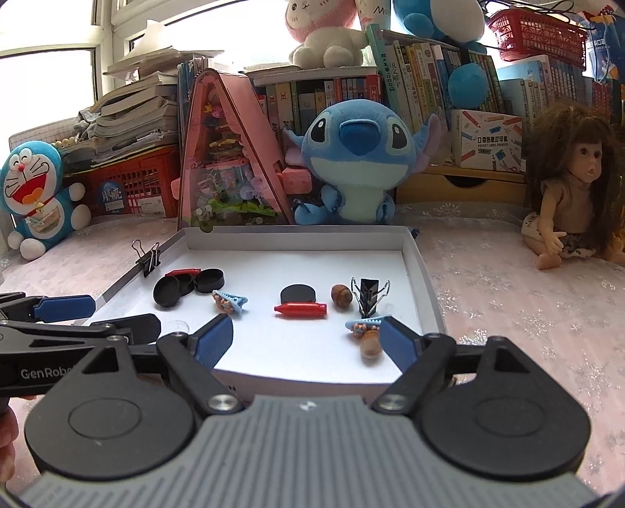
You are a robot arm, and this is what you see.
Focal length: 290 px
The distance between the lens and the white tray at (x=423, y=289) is twenty-four centimetres.
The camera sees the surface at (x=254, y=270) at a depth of thirty-three centimetres.
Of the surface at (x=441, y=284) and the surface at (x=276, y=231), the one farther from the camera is the surface at (x=276, y=231).
